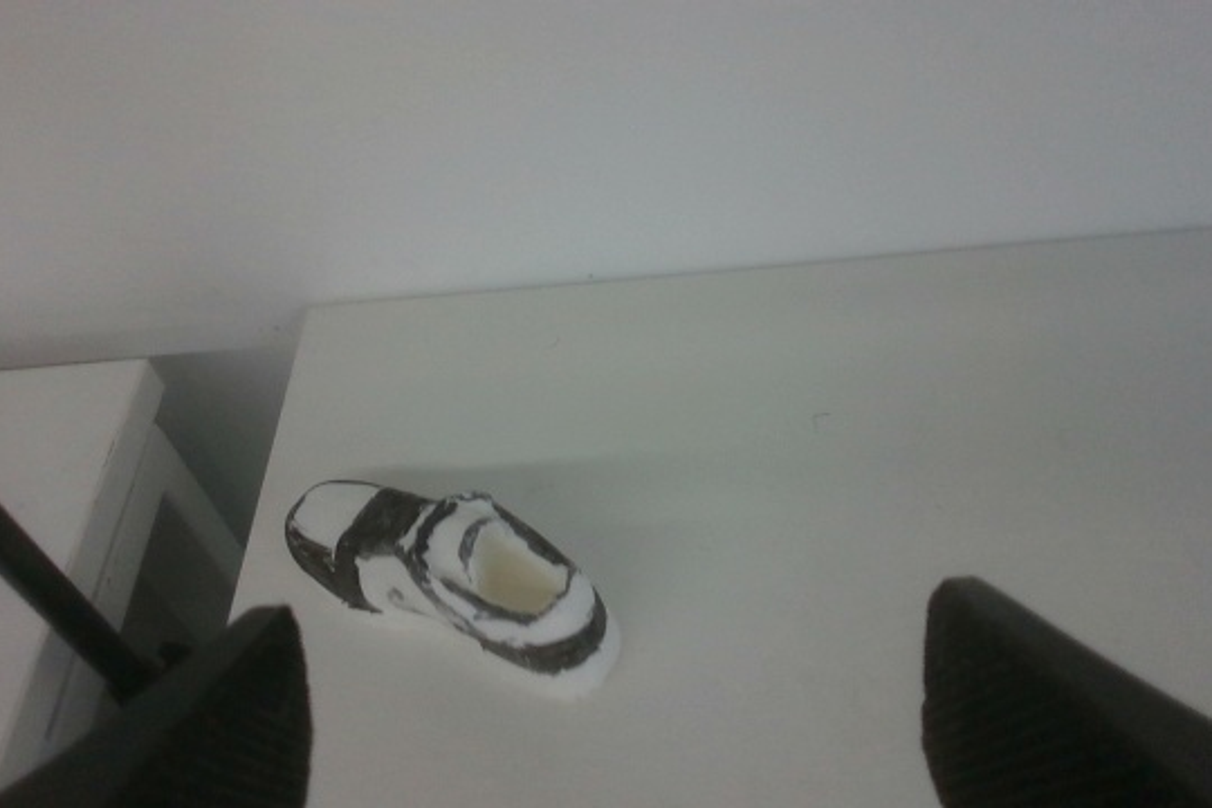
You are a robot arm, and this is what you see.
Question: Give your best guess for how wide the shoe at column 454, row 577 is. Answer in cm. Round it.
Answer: roughly 6 cm

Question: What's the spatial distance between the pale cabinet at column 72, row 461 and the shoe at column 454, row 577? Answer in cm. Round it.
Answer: roughly 29 cm

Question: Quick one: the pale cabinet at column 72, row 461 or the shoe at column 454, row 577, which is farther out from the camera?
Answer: the pale cabinet

